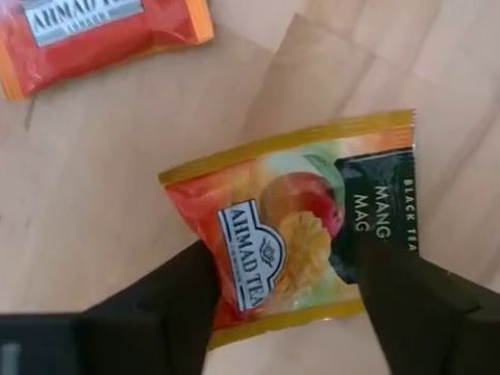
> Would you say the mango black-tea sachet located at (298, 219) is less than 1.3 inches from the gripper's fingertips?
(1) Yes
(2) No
1
